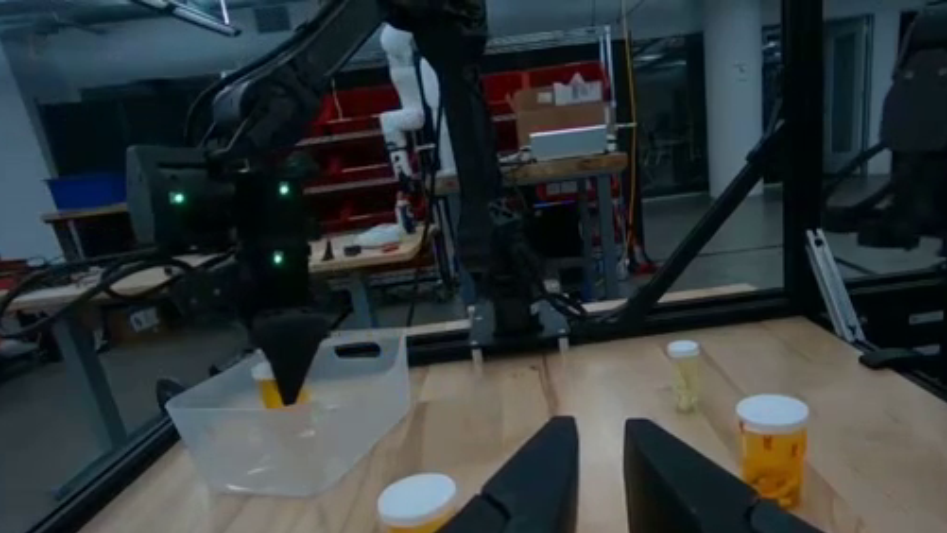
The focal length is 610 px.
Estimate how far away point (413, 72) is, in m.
2.290
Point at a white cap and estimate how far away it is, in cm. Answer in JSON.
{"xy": [413, 501], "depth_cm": 34.6}
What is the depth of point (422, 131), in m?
2.373
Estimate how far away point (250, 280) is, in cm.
50.9
